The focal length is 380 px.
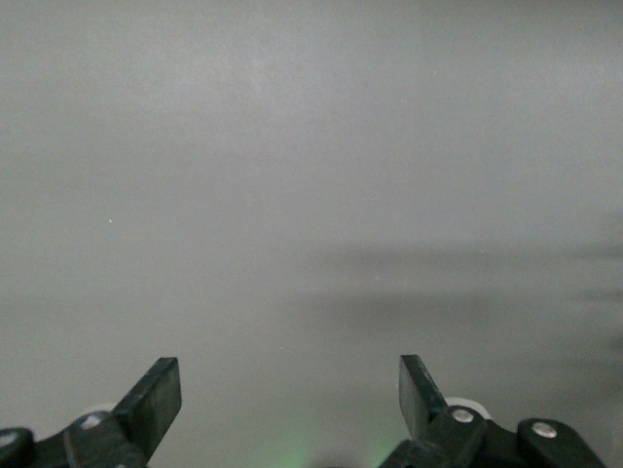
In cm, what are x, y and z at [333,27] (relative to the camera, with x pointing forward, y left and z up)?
(48.6, -2.4, 27.3)

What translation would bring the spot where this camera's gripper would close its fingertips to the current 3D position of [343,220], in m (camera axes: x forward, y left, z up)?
(0.380, -0.051, 0.087)

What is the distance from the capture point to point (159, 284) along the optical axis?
1.876ft

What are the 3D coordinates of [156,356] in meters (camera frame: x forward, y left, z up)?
(0.599, 0.253, -0.189)

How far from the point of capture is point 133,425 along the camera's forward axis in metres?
0.12

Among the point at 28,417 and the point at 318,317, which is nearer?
the point at 318,317

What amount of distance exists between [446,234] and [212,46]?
0.41m

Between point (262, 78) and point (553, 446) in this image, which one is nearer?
point (553, 446)

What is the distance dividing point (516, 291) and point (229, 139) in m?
0.47

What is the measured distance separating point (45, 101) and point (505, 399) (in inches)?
32.19

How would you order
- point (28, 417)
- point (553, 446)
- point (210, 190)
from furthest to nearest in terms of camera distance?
point (28, 417) → point (210, 190) → point (553, 446)

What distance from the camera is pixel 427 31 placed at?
0.48 metres

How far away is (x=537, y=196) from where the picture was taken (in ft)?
1.74

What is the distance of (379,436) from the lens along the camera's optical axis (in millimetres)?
623

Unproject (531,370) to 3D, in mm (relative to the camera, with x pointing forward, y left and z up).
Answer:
(591, -344, -210)

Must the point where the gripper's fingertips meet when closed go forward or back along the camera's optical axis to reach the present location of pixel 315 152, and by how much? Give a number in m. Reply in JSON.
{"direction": "forward", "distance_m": 0.359}

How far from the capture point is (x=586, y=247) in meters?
0.55

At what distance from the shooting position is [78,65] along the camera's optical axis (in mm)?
503

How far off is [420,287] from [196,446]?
462 mm

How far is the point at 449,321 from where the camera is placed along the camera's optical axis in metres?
0.57

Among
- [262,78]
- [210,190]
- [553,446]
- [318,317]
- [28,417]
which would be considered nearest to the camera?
[553,446]

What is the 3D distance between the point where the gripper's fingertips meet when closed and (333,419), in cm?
51.4

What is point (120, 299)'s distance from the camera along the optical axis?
1.899 ft

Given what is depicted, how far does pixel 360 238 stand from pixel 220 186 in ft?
0.70

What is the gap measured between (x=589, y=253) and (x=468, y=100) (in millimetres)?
287

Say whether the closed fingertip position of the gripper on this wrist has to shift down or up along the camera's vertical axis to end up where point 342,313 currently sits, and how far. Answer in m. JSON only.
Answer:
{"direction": "down", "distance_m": 0.052}

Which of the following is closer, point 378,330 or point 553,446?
point 553,446
